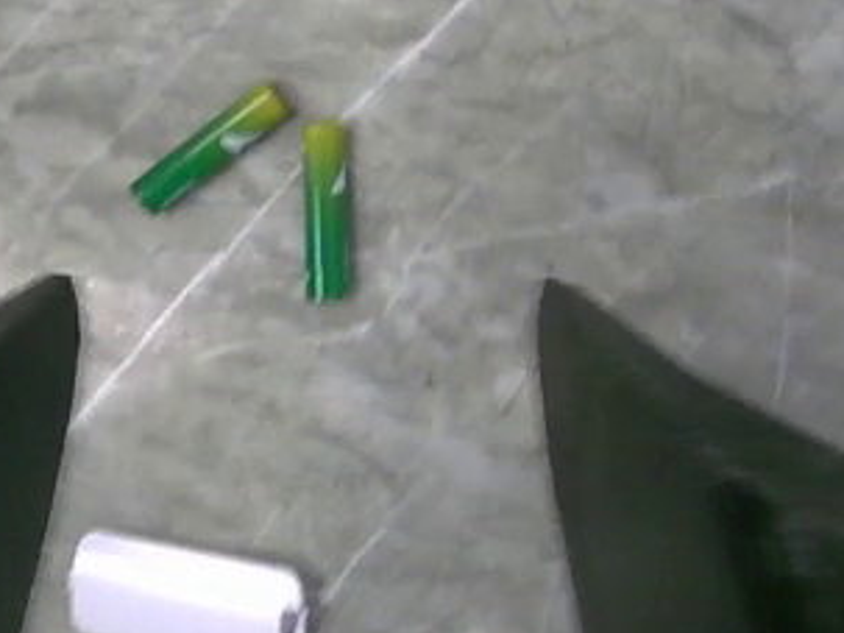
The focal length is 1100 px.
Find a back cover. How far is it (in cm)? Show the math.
Position in the image: (188, 598)
Edges: (67, 579), (307, 627)
Span in the image = √((307 - 67)² + (627 - 579)²) = 245 px
Real span ≈ 6.3 cm
Depth = focal length × real span / span in the image = 1100 × 6.3 / 245 = 28.3 cm
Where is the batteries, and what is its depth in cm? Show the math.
Position in the image: (210, 149)
Edges: (139, 204), (281, 96)
Span in the image = √((281 - 139)² + (204 - 96)²) = 178 px
Real span ≈ 4.4 cm
Depth = focal length × real span / span in the image = 1100 × 4.4 / 178 = 27.2 cm
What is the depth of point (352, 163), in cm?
26.9
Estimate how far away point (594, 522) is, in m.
0.111
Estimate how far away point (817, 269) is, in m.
0.255
